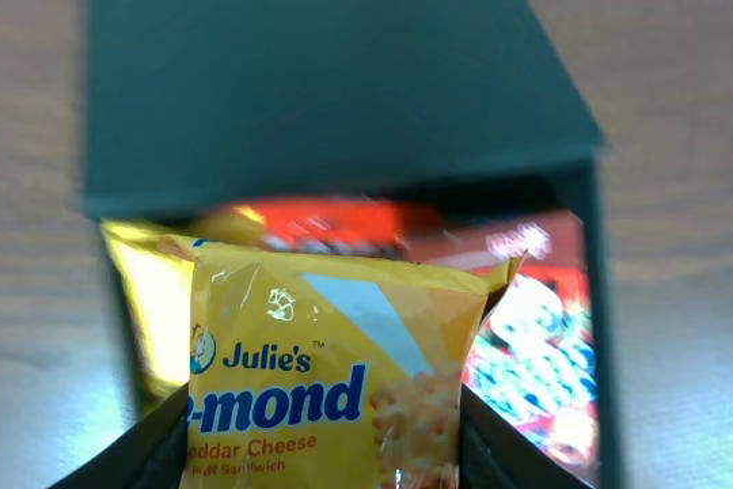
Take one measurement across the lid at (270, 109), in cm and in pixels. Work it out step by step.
Physical size ≈ 19.3 cm
Opposite edges: (87, 109), (585, 109)
Size in the image = 585 - 87 = 498 px
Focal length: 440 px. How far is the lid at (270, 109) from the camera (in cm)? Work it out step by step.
Depth = focal length * physical size / size in the image = 440 * 19.3 / 498 = 17.1 cm
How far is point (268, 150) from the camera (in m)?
0.155
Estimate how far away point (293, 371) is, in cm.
7.8
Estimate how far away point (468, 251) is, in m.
0.168
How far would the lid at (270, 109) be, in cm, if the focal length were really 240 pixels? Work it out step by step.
Depth = focal length * physical size / size in the image = 240 * 19.3 / 498 = 9.3 cm
